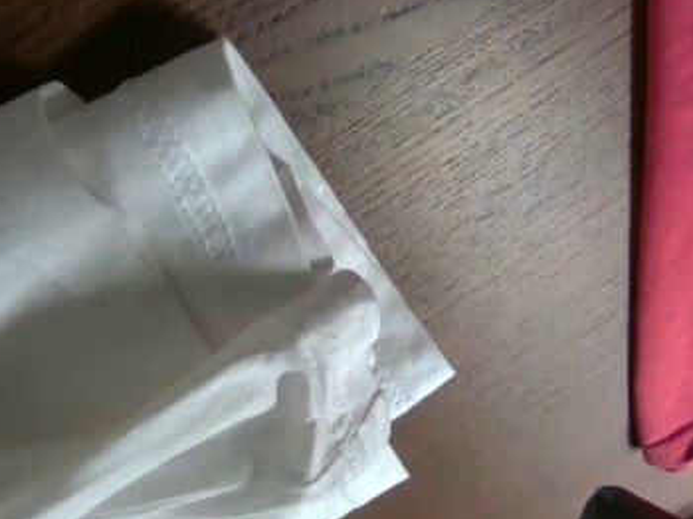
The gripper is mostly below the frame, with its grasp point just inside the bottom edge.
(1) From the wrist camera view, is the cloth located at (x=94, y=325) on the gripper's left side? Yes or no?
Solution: yes
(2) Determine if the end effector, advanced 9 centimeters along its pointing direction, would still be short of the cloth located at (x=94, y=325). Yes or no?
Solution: no
